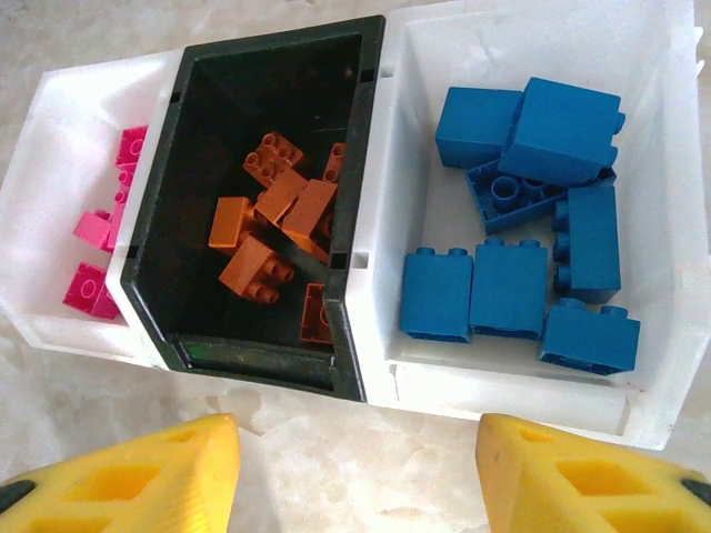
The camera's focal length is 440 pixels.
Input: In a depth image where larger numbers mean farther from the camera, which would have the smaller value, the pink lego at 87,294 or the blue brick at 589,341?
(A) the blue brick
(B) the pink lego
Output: A
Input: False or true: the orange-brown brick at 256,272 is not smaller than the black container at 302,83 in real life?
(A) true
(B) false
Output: B
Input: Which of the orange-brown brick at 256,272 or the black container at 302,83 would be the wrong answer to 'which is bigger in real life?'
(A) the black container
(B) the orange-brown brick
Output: B
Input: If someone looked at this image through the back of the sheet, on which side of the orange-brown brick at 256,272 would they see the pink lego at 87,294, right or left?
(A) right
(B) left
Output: A
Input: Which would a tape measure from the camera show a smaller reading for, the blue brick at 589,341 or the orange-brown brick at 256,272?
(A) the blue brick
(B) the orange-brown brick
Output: A
